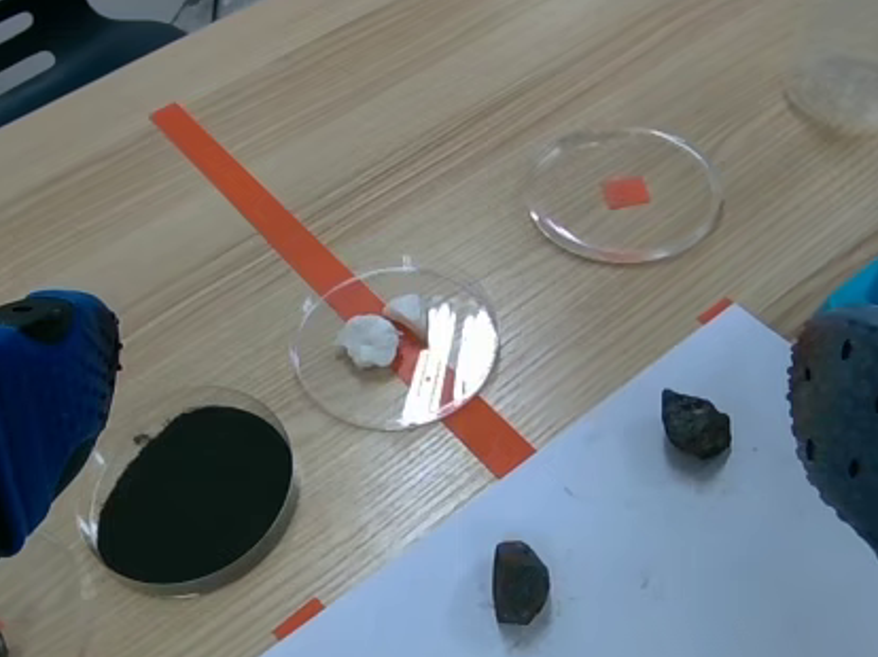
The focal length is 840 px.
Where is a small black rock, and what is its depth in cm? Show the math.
Location: (694, 422)
Opposite edges: (664, 424), (728, 424)
Apparent span = 728 − 664 = 64 px
Physical span ≈ 2.2 cm
Distance = focal length × physical span / apparent span = 840 × 2.2 / 64 = 28.9 cm
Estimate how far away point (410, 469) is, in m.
0.320
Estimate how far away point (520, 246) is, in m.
0.378
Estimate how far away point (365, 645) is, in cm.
28.3
